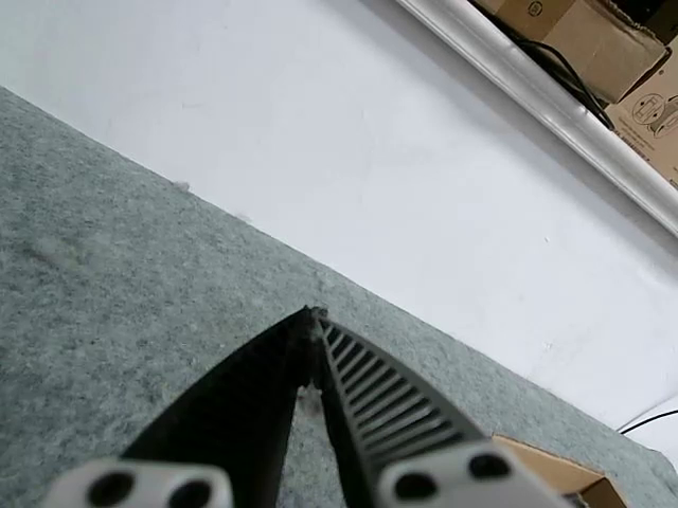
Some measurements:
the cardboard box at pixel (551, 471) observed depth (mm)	392
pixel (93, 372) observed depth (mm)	238
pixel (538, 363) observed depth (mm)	590
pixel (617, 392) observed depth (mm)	629
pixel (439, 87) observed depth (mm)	413
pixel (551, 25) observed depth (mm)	397
